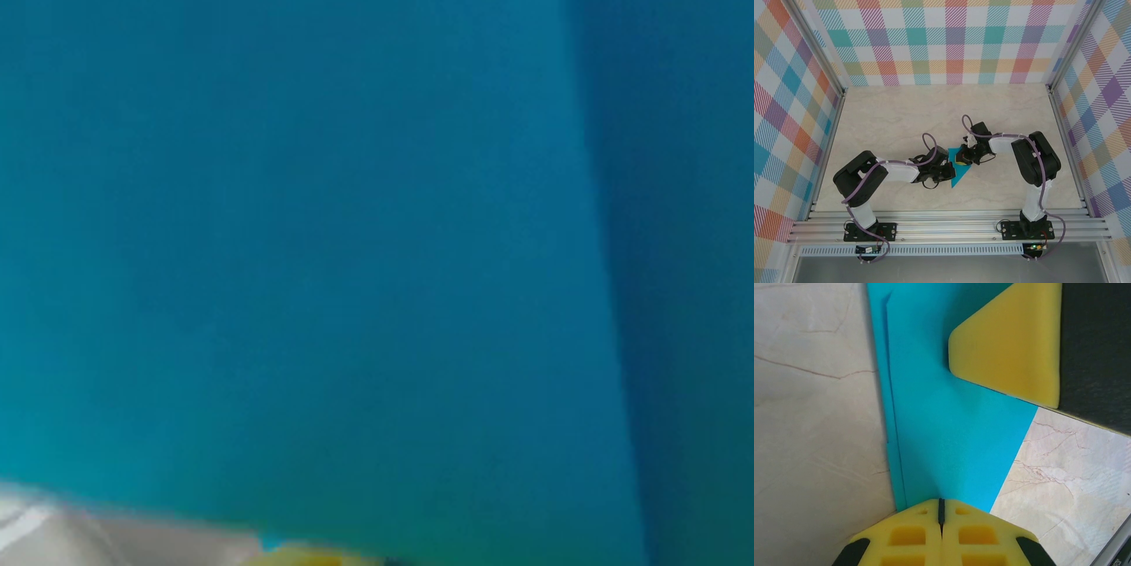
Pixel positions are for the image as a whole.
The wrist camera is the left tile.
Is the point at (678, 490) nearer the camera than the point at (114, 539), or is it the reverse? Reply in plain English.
The point at (678, 490) is nearer.

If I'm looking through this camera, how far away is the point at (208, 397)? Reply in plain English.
0.076 meters.

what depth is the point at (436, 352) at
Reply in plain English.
It's roughly 0.068 meters from the lens.

